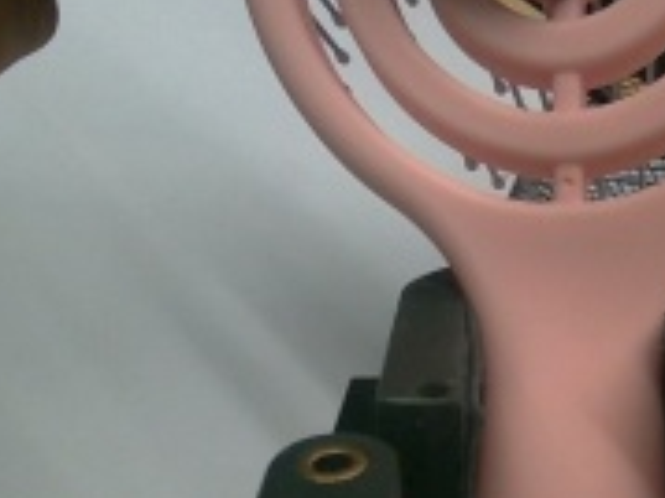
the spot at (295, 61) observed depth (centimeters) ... 9.6
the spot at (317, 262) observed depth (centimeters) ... 26.8
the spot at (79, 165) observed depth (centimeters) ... 27.7
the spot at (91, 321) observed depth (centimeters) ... 22.6
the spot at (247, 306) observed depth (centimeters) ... 24.4
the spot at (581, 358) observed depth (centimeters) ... 7.6
